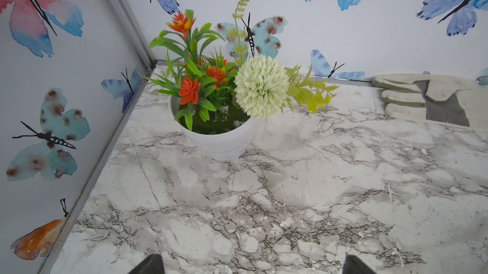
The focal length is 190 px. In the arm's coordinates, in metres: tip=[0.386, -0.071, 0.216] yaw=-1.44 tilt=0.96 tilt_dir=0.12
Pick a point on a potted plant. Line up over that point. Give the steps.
Potted plant: pixel (223, 94)
Going straight down, the gripper lands at: (248, 263)
Gap right in the picture ≈ -0.031 m
Gap up in the picture ≈ 0.174 m
Picture right, in the arm's axes = (cos(yaw), sin(yaw)) = (cos(-1.44), sin(-1.44)) = (0.130, -0.991)
Picture up, in the arm's axes = (-sin(yaw), cos(yaw)) = (0.991, 0.130)
Move = gap right × picture right + gap up × picture up = -0.031 × (0.130, -0.991) + 0.174 × (0.991, 0.130) = (0.168, 0.053) m
New position = tip + move = (0.386, -0.071) + (0.168, 0.053) = (0.554, -0.018) m
Distance to move = √(0.168² + 0.053²) = 0.176 m
Already lined up (within 0.02 m)? 0.176 ≥ 0.02, so no
